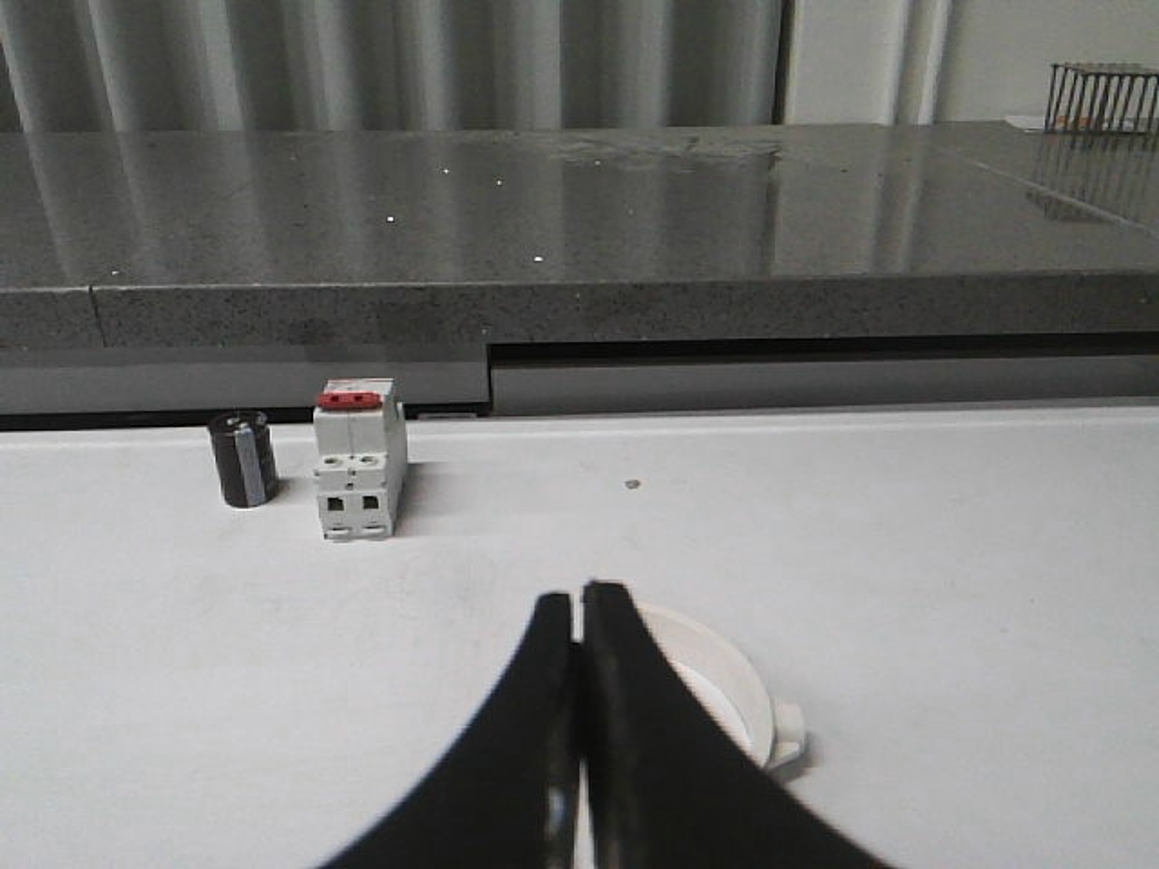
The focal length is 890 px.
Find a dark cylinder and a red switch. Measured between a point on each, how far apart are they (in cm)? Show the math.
Dark cylinder: at (245, 458), depth ≈ 48.0 cm
Red switch: at (357, 462), depth ≈ 44.9 cm
Gap across the image ≈ 6.7 cm
Depth gap = 48.0 − 44.9 = 3.1 cm
Straight-line distance = √(gap across the image² + depth gap²) = √(6.7² + 3.1²) = 7.4 cm
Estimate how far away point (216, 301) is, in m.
0.538
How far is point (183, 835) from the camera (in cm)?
30.7
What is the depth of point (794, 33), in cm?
108.1
